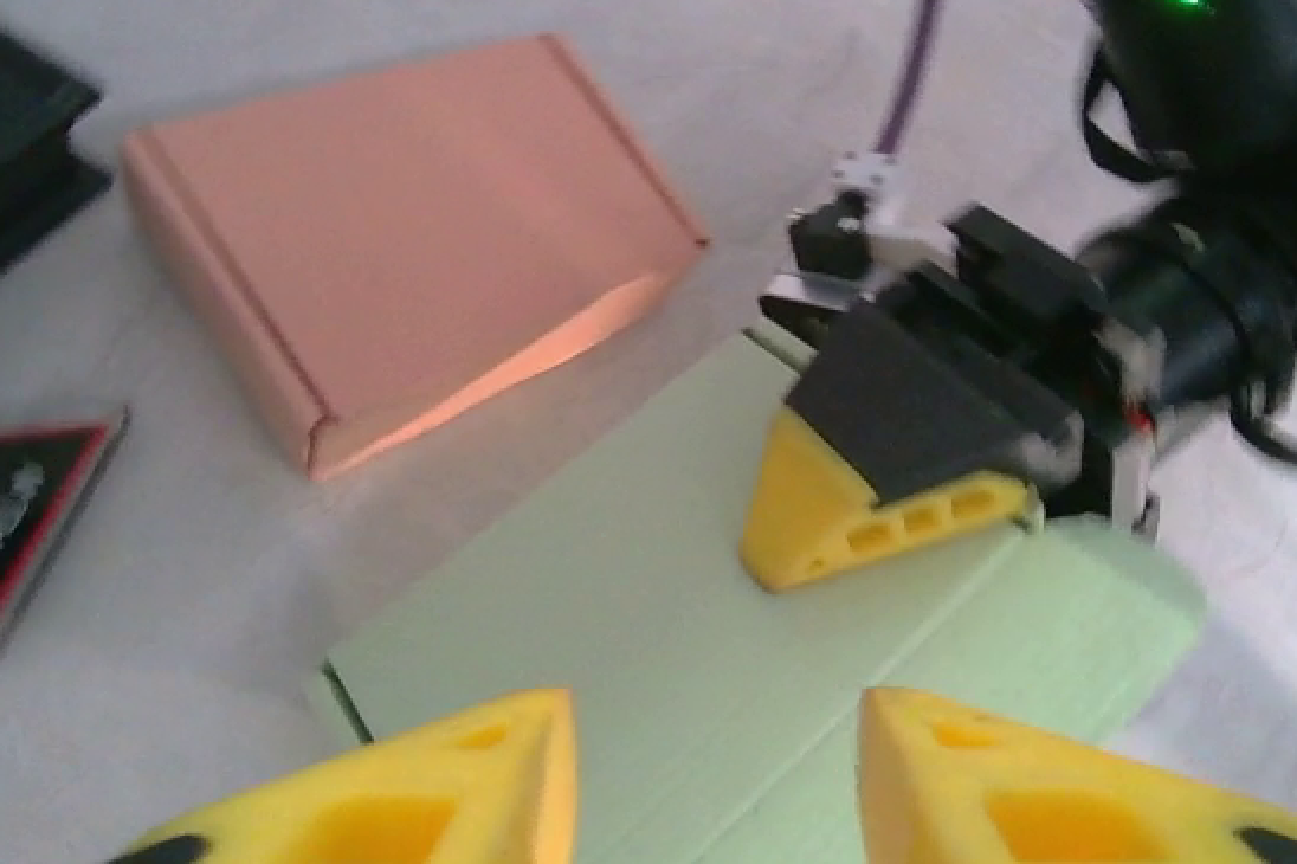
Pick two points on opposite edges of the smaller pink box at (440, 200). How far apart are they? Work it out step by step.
Physical size ≈ 15.5 cm
Edges: (204, 320), (616, 111)
Size in pixels = √((616 − 204)² + (320 − 111)²) = 462 px
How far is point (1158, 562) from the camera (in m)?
0.209
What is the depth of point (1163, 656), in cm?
19.4
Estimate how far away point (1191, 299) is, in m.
0.228
